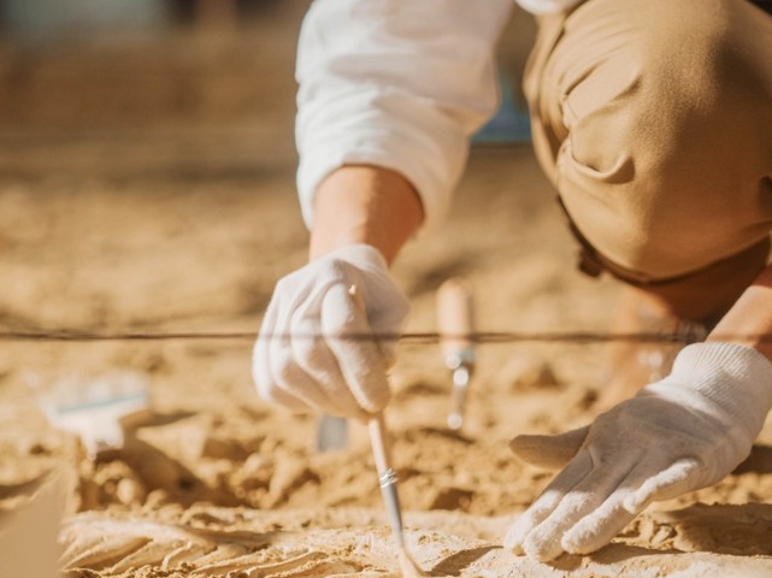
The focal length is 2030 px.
| sensor-to-white glove @ [647, 448] distance (metres) | 1.26 |
